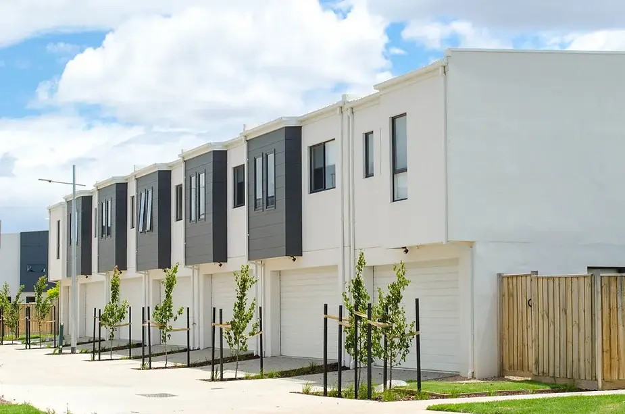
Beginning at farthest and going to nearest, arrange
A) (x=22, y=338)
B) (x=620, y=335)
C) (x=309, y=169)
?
(x=22, y=338) → (x=309, y=169) → (x=620, y=335)

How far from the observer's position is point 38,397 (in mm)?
21125

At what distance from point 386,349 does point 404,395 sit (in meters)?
1.07

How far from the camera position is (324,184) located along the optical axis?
28.7 metres

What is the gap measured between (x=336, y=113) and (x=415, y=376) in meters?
8.33

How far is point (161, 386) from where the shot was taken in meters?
23.5

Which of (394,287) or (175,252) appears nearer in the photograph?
(394,287)

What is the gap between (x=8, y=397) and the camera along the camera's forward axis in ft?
69.8

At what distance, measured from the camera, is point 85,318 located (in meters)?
53.9

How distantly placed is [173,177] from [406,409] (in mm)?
24990

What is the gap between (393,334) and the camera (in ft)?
64.3

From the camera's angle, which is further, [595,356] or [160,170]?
[160,170]

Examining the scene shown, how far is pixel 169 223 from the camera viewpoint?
39969 millimetres

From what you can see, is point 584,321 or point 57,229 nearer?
point 584,321

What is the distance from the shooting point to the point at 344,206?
2730 centimetres

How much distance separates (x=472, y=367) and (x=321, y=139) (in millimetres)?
9319

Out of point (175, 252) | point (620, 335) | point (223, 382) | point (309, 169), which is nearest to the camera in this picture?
point (620, 335)

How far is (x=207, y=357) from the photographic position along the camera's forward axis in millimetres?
32562

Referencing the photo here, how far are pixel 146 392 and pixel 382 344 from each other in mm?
5723

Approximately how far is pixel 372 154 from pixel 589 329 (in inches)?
351

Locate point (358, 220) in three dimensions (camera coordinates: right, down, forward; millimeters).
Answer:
(1249, 367, 26828)

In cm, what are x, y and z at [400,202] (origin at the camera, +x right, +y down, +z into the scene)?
(211, -11, 2370)

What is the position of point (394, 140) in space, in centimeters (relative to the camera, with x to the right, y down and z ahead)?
(201, -163, 2427)
